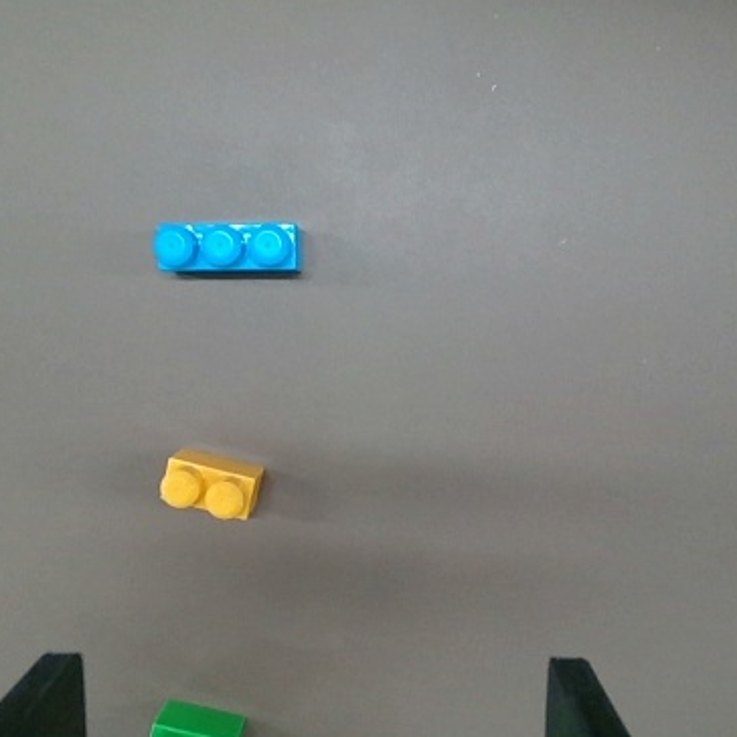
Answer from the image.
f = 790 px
Does a leftward nudge carry the yellow block near (x=211, y=488) toward the centre or away from the centre of the image?
Answer:
away from the centre
To crop the blue brick near (x=227, y=248) out of the photo while keeping the yellow block near (x=211, y=488), which edge should you trim from: top or bottom?
Answer:
top
To centre the yellow block near (x=211, y=488) in the photo, should the yellow block near (x=211, y=488) be slid left or right, as seen from the camera?
Answer:
right
Should a person facing the camera turn left to look at the blue brick near (x=227, y=248)?
Answer:
no
